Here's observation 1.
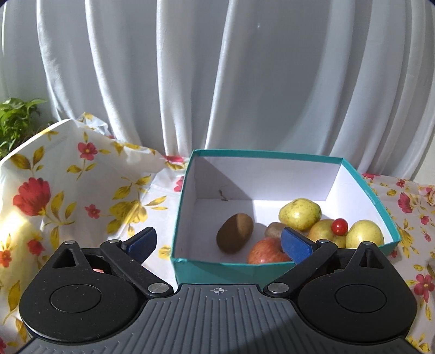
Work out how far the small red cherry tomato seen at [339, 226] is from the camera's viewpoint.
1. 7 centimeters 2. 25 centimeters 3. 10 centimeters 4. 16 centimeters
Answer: 2
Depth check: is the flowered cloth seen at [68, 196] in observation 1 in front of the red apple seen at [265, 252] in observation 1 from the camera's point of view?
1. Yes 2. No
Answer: 2
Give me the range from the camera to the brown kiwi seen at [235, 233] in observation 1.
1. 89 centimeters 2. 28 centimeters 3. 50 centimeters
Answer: 2
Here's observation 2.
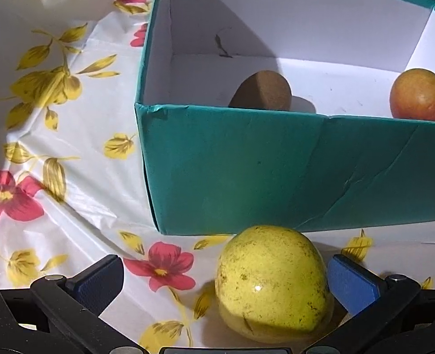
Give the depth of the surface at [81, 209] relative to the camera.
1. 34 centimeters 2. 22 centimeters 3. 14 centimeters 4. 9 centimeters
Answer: 2
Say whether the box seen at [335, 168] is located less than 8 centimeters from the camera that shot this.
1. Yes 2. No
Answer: 2
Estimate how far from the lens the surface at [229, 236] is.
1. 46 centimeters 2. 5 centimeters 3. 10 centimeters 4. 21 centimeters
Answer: 4
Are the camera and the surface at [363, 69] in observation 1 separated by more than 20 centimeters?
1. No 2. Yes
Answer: 2
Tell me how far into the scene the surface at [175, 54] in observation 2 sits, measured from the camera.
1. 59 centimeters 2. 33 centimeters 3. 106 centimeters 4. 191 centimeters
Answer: 2
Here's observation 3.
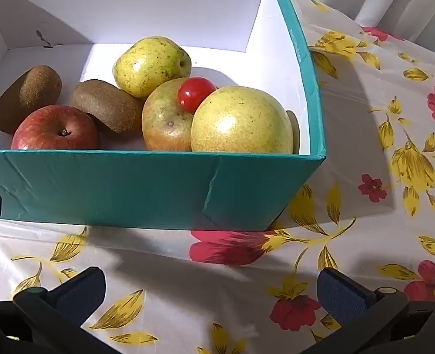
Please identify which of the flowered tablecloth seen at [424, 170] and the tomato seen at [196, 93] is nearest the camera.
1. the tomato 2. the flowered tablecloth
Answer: 1
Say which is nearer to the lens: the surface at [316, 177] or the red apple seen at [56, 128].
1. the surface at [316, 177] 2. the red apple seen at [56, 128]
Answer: 2
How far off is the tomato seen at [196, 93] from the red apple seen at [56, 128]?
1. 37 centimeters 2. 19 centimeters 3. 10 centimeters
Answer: 3
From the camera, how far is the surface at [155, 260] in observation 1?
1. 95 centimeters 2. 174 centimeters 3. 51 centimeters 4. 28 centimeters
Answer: 4
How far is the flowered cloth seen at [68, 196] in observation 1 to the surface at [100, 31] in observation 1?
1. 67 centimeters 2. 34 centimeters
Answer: 2
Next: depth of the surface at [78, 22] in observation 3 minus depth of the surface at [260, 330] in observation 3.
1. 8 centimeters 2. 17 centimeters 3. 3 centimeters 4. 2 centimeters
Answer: 1
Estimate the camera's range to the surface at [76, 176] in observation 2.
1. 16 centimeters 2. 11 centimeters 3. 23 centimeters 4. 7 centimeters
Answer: 3
